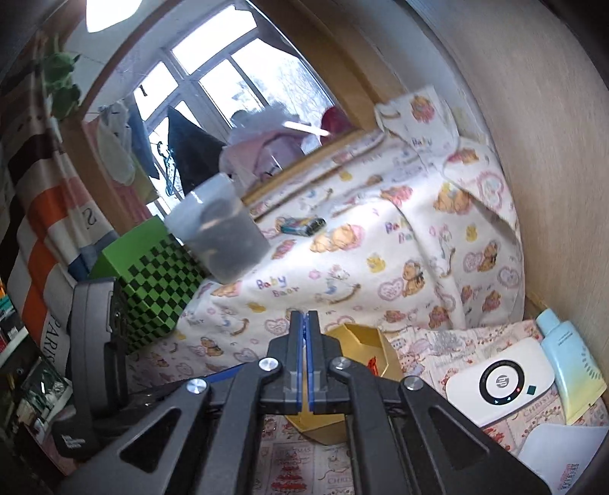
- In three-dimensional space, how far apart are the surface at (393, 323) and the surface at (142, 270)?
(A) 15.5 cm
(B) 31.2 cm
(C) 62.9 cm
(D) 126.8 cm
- (B) 31.2 cm
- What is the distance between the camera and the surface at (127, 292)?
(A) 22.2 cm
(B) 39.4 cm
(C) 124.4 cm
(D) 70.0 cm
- (A) 22.2 cm
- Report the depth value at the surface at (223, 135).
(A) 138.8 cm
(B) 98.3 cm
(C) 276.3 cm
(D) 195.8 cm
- (A) 138.8 cm
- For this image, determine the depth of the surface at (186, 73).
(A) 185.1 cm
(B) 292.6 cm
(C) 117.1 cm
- (C) 117.1 cm
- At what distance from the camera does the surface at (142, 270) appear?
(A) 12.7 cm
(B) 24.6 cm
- (B) 24.6 cm
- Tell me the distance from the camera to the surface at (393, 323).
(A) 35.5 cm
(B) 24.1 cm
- (B) 24.1 cm
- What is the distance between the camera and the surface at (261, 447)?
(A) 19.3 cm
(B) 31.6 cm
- (A) 19.3 cm
